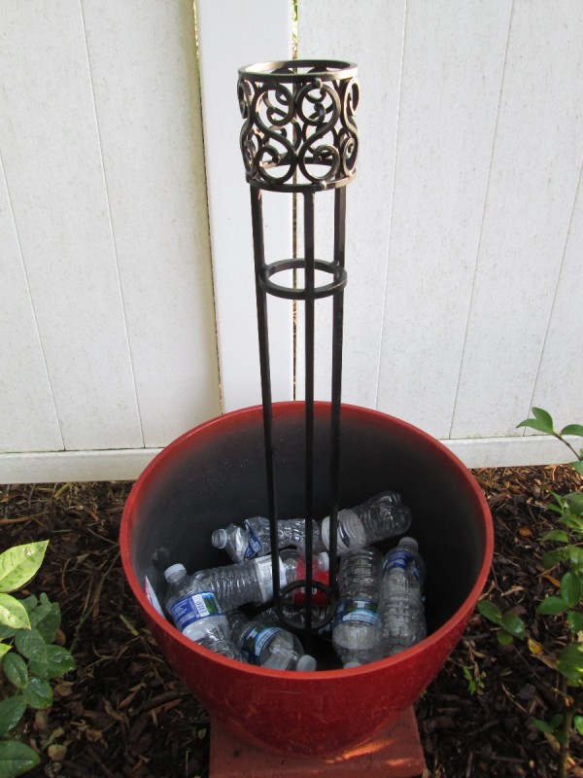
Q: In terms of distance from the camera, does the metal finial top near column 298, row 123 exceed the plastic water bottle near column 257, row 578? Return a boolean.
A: false
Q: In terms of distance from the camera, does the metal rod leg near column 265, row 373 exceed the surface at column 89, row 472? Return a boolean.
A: false
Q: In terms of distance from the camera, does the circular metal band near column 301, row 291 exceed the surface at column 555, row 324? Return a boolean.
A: false
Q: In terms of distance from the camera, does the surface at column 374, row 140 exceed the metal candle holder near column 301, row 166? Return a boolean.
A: true
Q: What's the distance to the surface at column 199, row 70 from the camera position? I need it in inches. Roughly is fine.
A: approx. 58 in
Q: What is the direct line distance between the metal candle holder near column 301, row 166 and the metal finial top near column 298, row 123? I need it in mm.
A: approx. 46 mm
